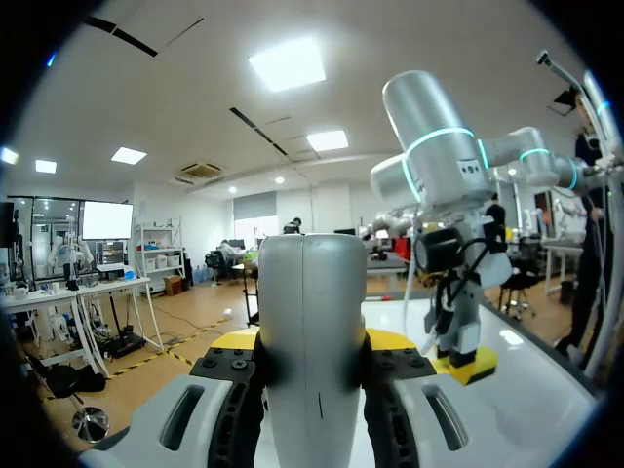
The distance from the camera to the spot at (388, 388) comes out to 0.06 meters.
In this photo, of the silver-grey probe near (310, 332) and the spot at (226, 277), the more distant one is the spot at (226, 277).
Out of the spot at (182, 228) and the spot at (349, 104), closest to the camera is the spot at (349, 104).
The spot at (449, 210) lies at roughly 0.18 meters from the camera.
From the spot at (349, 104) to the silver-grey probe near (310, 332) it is 2.78 meters.
